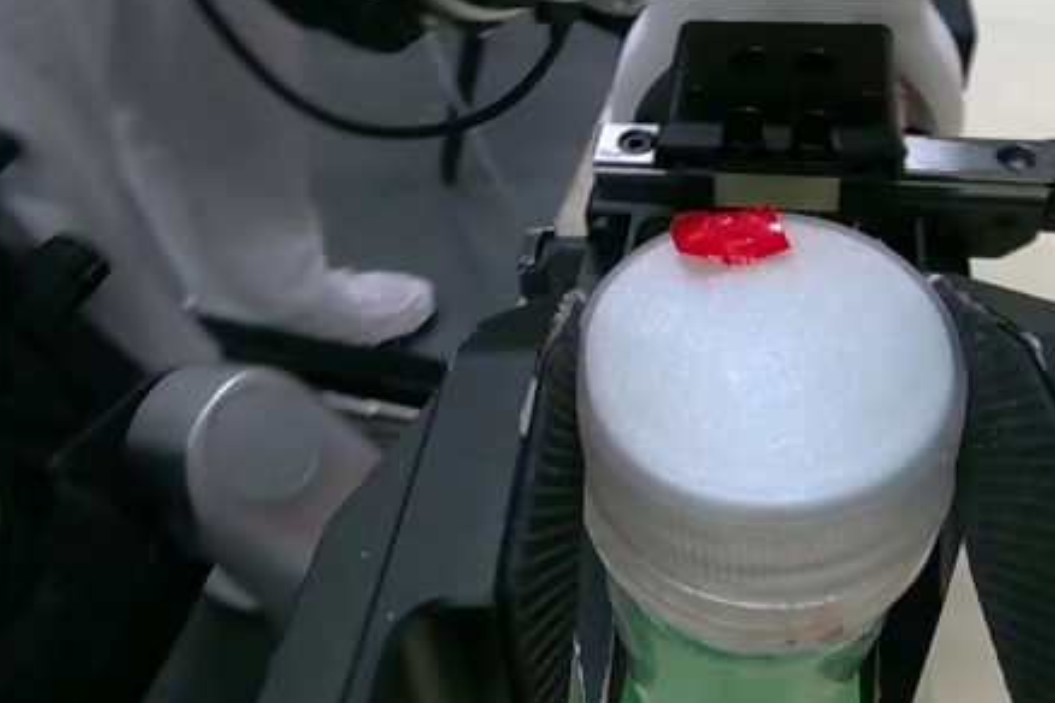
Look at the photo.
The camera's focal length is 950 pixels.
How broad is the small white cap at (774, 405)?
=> 3.5 centimetres
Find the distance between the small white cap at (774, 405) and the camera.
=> 8.5 centimetres
